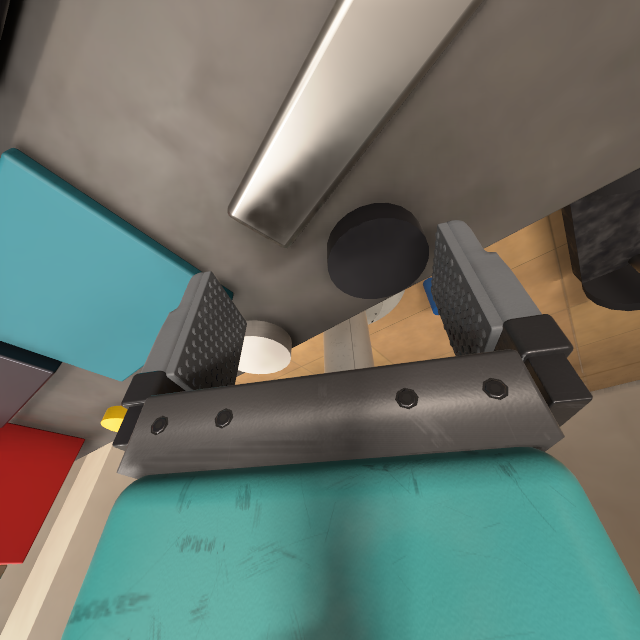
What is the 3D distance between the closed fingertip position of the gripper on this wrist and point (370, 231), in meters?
0.031

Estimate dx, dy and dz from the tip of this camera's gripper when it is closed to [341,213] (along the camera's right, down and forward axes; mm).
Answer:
(8, -35, 9)

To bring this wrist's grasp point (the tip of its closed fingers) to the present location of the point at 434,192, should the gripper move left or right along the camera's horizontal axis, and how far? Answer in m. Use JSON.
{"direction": "right", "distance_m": 0.051}

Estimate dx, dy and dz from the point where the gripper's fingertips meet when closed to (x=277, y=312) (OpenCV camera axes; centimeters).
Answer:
(-3.2, 1.3, 6.5)

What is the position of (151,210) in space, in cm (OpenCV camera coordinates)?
(-8.2, -5.3, 13.7)

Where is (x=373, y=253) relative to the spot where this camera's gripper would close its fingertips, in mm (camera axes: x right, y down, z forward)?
(24, -16, 11)

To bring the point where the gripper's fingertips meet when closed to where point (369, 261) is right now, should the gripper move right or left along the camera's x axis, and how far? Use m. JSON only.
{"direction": "right", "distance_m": 0.023}

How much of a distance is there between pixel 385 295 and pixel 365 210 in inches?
2.02

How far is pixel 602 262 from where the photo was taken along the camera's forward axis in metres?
0.954

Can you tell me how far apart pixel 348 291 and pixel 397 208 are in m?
0.050

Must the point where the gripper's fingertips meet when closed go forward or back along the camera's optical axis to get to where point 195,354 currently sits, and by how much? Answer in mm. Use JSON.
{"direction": "back", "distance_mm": 28}

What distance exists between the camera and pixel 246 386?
0.072 metres

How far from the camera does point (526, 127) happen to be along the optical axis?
11.3cm

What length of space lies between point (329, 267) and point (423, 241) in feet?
0.157

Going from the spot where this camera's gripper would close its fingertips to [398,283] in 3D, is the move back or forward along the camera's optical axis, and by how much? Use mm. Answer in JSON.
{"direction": "forward", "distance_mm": 27}

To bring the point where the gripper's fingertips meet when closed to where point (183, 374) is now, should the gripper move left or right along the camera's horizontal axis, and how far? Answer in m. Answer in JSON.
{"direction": "left", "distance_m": 0.049}

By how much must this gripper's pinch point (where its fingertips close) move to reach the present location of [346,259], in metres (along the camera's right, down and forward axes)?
(0.011, -0.013, 0.014)

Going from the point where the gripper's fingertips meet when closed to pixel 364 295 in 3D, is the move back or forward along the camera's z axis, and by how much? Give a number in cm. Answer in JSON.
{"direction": "forward", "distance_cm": 3.4}

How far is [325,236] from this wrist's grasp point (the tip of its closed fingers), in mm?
33

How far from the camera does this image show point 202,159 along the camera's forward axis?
12.0 cm
